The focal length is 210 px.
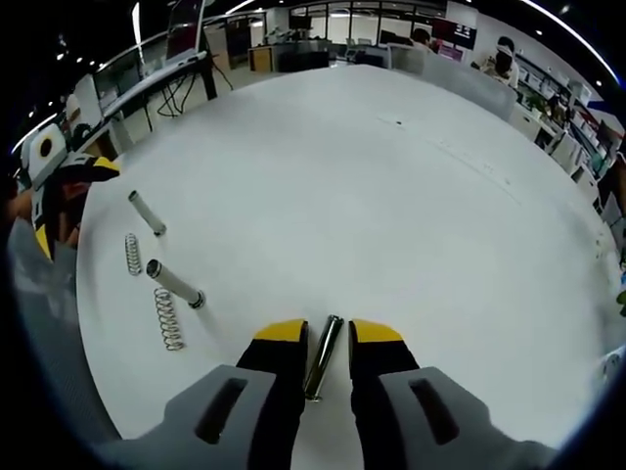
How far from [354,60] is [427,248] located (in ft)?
17.31

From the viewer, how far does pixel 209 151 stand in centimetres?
26.5

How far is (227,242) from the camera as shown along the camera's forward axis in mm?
170

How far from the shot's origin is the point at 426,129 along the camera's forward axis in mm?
312

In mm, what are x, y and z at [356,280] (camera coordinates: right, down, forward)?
(26, 37, 150)

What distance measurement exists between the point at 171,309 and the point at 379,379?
6.18 inches

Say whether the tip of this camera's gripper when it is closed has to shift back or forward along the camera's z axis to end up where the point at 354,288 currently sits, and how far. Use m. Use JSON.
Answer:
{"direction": "forward", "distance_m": 0.020}

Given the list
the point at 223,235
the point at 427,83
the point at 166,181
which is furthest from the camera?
the point at 427,83

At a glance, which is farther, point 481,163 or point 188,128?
point 188,128

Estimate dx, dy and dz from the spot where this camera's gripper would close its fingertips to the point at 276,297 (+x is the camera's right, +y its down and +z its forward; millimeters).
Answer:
(-36, -14, 16)

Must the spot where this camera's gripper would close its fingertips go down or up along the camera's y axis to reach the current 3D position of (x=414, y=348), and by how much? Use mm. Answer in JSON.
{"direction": "down", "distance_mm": 20}

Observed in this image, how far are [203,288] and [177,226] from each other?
8.4cm

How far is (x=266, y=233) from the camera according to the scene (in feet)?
0.57

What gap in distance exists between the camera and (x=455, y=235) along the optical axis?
17.4 centimetres

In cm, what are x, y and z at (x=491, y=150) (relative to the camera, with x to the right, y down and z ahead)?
(35.8, -16.9, 30.1)

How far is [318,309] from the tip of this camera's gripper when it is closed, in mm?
15

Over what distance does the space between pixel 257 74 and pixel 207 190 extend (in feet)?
17.10

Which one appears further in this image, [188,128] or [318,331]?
[188,128]

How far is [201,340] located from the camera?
0.388ft

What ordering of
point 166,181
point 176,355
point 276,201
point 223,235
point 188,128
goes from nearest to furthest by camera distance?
point 176,355
point 223,235
point 276,201
point 166,181
point 188,128

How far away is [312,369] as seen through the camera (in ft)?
0.34

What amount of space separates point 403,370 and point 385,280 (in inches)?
3.55

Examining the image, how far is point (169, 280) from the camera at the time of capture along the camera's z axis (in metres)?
0.10

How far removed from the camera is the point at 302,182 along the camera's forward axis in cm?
21.4

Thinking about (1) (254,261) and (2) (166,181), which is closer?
(1) (254,261)

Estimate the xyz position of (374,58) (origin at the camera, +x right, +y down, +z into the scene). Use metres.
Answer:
(1.196, -3.875, 3.350)

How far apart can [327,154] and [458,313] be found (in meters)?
0.22
